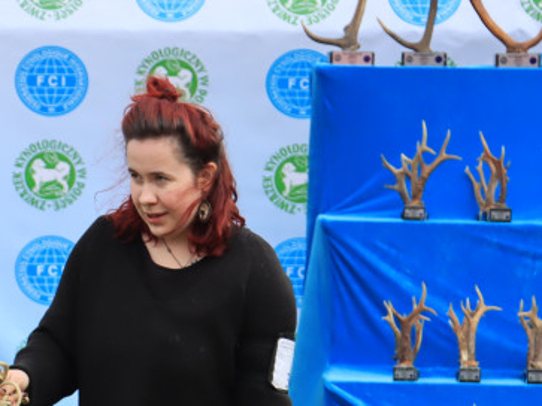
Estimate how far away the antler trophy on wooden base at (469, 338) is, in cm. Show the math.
Opposite edges: (481, 294), (457, 380)
True size ≈ 33.4 cm
Apparent size = sqrt((481 - 457)^2 + (380 - 294)^2) = 89 px
Focal length ≈ 3430 px
Depth = focal length * true size / apparent size = 3430 * 33.4 / 89 = 1287.2 cm
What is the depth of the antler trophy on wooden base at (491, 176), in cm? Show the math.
Opposite edges: (480, 132), (489, 221)
True size ≈ 34.4 cm
Apparent size = sqrt((489 - 480)^2 + (221 - 132)^2) = 89 px
Depth = focal length * true size / apparent size = 3430 * 34.4 / 89 = 1325.8 cm
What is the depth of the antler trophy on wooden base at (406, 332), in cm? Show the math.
Opposite edges: (389, 300), (402, 381)
True size ≈ 30.7 cm
Apparent size = sqrt((402 - 389)^2 + (381 - 300)^2) = 82 px
Depth = focal length * true size / apparent size = 3430 * 30.7 / 82 = 1284.2 cm
